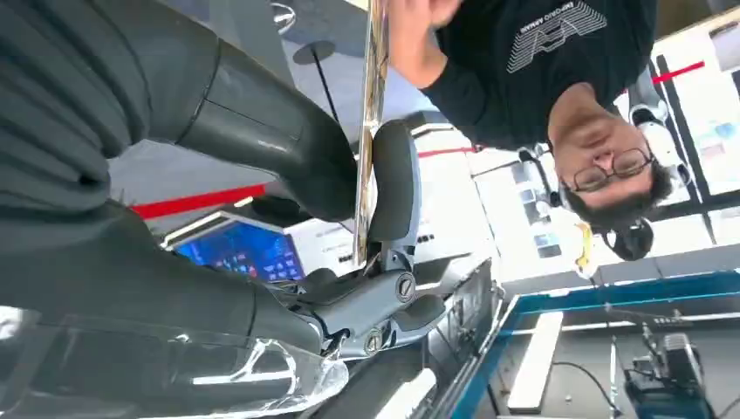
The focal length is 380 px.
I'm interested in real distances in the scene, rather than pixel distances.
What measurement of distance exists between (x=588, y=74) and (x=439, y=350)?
8.811 ft

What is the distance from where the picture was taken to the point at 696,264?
12.101ft

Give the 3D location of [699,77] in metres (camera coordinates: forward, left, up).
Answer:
(3.219, -2.830, 1.163)

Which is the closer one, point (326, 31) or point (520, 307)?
point (326, 31)

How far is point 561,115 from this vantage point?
2.560 ft

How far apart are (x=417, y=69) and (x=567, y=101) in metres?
0.335

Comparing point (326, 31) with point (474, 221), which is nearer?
point (326, 31)

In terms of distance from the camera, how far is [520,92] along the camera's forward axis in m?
0.817

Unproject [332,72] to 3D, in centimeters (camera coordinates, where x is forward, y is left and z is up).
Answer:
(295.9, 30.3, 109.5)

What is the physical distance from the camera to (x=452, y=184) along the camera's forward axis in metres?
4.882

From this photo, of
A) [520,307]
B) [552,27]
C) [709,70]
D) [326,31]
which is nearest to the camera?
[552,27]

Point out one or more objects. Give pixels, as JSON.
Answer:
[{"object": "card", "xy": [369, 130]}]

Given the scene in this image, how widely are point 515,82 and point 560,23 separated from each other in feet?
0.503

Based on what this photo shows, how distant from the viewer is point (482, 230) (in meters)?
4.954

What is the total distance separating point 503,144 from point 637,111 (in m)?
0.947

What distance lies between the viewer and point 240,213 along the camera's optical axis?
120.3cm

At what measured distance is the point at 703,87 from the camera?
3226 mm

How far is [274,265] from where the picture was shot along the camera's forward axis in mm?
4232
